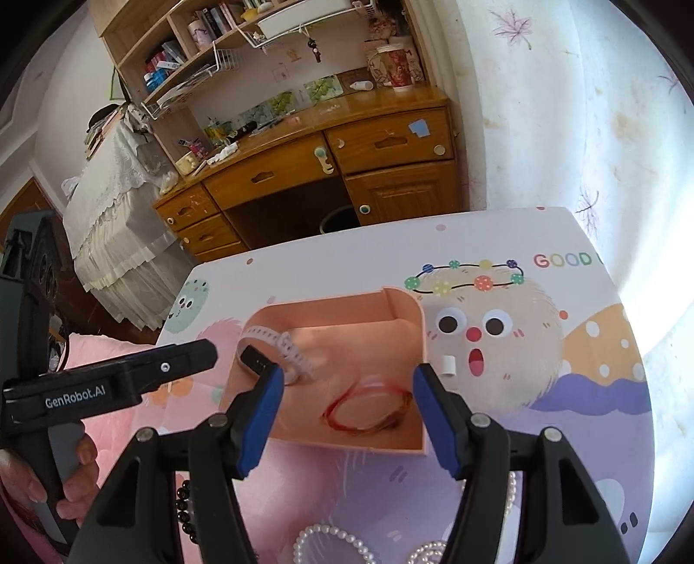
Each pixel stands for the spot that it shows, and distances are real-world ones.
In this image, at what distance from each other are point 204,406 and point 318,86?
1252 mm

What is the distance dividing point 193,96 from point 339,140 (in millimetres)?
826

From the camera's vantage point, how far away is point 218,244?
3.431ft

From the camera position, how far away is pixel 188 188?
0.813m

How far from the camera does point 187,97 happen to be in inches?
28.67

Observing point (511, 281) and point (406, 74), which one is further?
point (406, 74)

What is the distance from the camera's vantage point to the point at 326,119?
620 mm

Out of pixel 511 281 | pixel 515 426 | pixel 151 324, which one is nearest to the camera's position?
pixel 515 426

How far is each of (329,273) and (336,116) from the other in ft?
1.836

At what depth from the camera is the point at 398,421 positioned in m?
0.196

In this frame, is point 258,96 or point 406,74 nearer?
point 406,74

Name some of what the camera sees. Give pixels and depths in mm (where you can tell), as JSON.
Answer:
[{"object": "red string bracelet", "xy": [369, 408]}, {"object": "pale watch", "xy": [278, 347]}, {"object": "peach tray", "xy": [382, 302], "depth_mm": 235}]

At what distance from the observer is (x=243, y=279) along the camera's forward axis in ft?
1.266

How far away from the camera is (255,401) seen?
85mm

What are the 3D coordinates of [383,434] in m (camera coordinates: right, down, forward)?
(0.029, 0.110, 0.195)

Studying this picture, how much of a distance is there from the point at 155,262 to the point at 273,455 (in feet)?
4.050

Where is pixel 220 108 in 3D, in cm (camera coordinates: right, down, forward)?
(-65.4, -97.4, 97.9)

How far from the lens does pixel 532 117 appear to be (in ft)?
0.753
